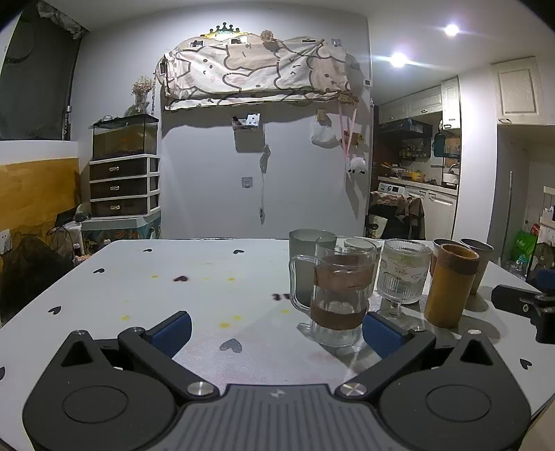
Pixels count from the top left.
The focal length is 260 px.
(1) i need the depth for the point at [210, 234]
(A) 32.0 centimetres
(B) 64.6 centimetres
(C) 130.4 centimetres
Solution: (C)
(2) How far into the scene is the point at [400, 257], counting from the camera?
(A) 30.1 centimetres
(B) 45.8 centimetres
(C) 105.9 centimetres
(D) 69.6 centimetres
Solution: (A)
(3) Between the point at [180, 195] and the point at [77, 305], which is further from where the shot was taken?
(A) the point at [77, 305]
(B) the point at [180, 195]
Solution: (B)
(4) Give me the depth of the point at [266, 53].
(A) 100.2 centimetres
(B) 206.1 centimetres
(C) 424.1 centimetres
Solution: (A)
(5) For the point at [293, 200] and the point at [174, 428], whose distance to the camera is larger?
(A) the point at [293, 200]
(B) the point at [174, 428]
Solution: (A)
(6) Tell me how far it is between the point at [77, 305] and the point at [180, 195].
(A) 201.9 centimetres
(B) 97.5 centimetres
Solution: (B)
